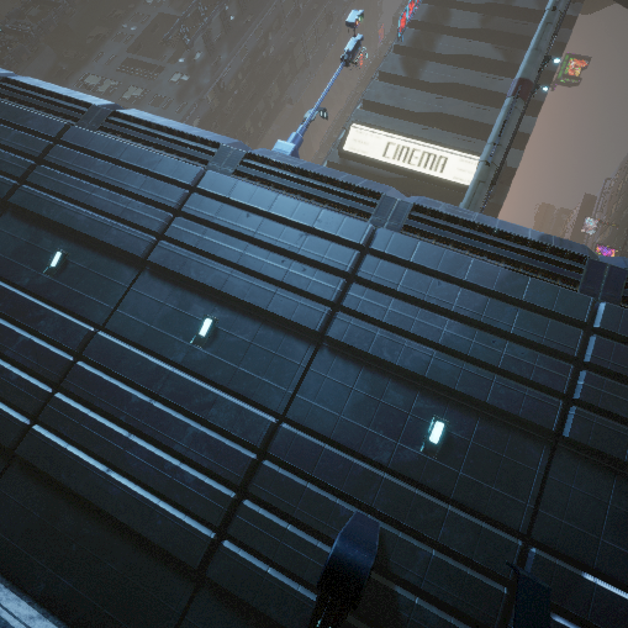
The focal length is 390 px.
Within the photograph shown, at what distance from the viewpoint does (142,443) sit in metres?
10.1

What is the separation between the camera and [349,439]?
30.8 ft

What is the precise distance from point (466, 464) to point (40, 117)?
725 inches

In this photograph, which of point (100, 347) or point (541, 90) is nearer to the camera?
point (100, 347)

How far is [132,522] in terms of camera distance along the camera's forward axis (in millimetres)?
9355

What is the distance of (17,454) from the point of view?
10.5 m

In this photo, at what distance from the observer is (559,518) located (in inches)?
316

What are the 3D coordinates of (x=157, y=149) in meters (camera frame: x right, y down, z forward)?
(-5.49, -5.79, 14.41)

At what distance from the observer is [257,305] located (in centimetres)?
1090

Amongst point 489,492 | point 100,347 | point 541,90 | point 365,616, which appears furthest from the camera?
point 541,90

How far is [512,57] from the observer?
92.1 ft

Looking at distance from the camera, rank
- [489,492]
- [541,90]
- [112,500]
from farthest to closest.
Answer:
[541,90] → [112,500] → [489,492]

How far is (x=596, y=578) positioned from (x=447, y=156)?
23353 millimetres

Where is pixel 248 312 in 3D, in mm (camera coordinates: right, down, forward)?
(-1785, -30, 11106)

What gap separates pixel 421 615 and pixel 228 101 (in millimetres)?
45303

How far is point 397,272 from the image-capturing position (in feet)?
34.6

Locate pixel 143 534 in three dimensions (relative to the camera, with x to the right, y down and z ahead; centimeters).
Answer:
(-386, 505, 922)

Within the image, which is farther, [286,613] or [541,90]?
[541,90]

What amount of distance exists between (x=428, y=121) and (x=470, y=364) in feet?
80.4

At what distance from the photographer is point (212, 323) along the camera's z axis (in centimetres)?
1104

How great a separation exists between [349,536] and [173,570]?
5648 millimetres

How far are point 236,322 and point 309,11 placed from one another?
50911 millimetres

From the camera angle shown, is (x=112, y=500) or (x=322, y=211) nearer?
(x=112, y=500)
